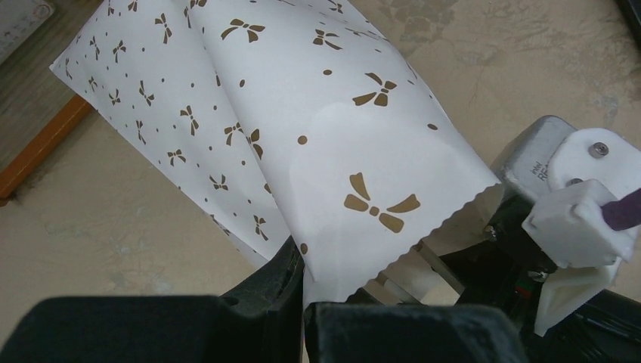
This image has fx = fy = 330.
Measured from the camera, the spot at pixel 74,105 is 0.36 m away.
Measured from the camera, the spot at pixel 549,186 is 0.11 m away.
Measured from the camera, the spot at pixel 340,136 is 0.12 m away.
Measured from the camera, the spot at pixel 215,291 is 0.36 m away.
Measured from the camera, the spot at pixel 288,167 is 0.12 m away.
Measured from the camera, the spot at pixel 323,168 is 0.12 m away.
